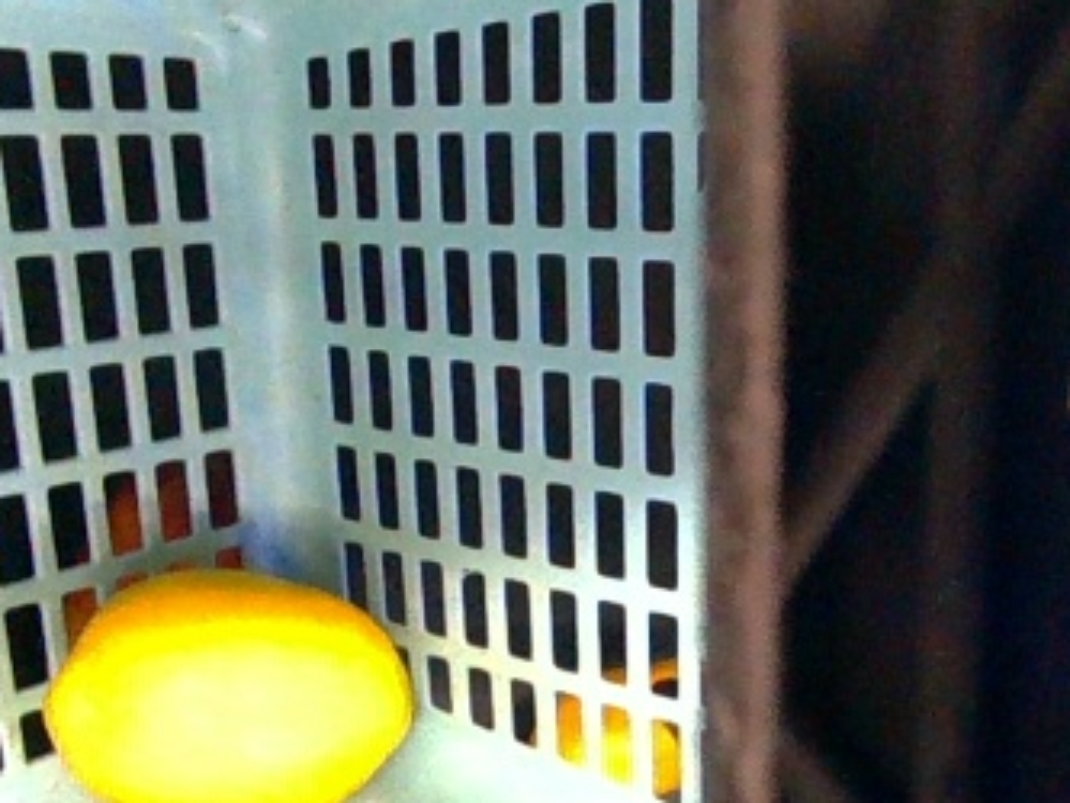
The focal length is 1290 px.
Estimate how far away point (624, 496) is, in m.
0.275
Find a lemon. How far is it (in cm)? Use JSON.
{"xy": [236, 692], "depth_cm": 27.9}
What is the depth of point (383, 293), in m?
0.303
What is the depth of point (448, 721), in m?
0.323
